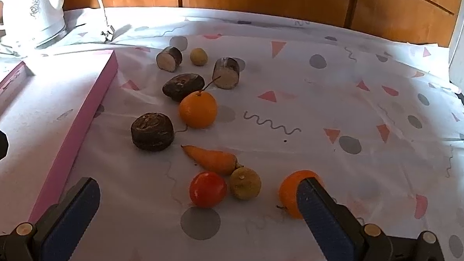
Query: Suppose the white kettle and the red tomato located at <208, 187> trade spots. Would the white kettle then be the one farther right in the image? Answer in JSON.
Result: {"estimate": "yes"}
Query: If columns are counted from the image's left edge, is the white kettle's column number minus the carrot's positive or negative? Answer in JSON.
Result: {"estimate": "negative"}
Query: Pulled directly away from the camera, would the carrot lead the way ahead of the white kettle? Answer in JSON.
Result: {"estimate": "no"}
Query: If this photo were flipped upside down, would the carrot appear above the orange located at <199, 108>? Answer in JSON.
Result: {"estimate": "yes"}
